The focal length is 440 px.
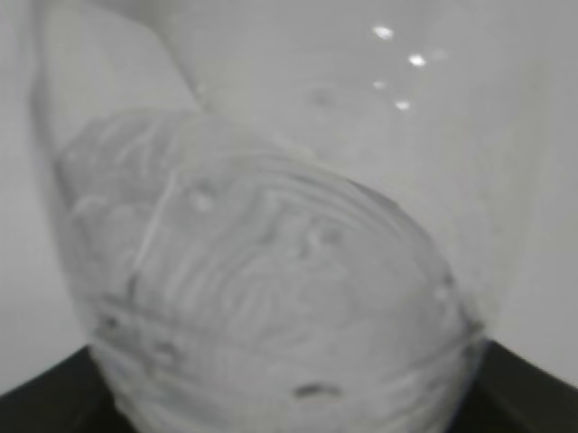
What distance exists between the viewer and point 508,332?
0.34m

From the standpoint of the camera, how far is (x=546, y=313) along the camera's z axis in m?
0.34

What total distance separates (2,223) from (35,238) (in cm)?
2.4

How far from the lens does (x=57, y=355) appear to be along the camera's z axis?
28.1cm

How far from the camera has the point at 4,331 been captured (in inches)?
10.77

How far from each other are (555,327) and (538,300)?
22mm

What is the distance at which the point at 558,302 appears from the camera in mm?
338

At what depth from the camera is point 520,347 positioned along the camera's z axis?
0.34 m

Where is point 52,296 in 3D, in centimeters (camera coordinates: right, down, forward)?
(-16.5, 6.7, 31.0)

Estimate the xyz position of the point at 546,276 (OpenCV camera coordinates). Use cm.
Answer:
(19.5, 5.8, 34.1)

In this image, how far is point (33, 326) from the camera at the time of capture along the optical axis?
28.7cm

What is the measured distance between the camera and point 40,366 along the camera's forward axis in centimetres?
27.0

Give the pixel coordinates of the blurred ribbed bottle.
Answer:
[271, 290]
